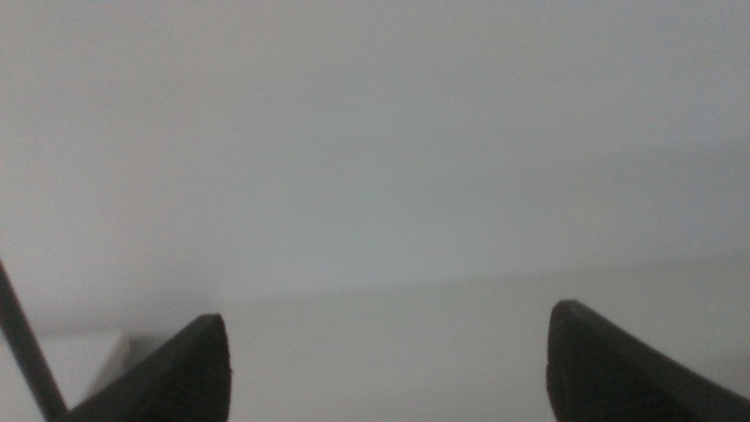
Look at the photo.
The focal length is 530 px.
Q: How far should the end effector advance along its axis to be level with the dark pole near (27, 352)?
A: ~250 millimeters.
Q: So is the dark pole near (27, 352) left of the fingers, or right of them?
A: Left.
